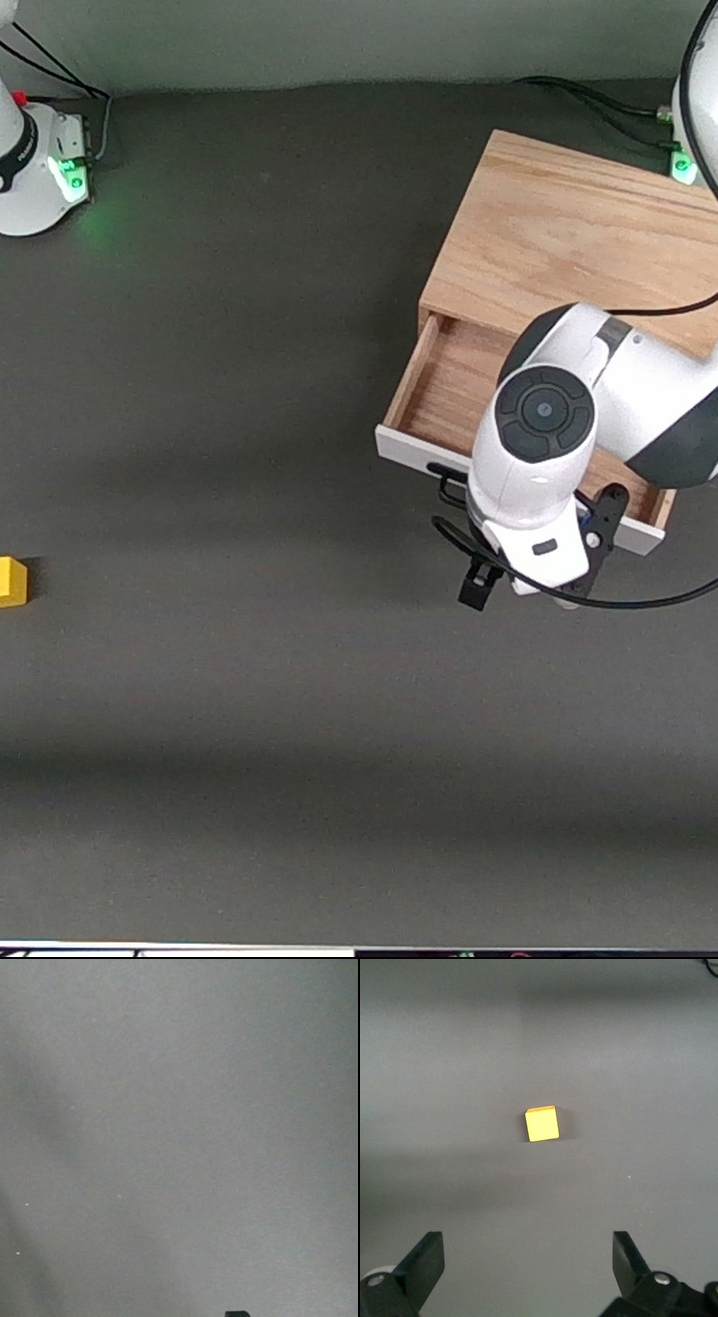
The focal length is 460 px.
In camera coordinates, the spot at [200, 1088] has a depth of 29 centimetres.
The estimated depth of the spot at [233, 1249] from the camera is 30 centimetres.
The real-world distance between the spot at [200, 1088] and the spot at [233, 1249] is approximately 11 centimetres.
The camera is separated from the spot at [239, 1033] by 29 centimetres.
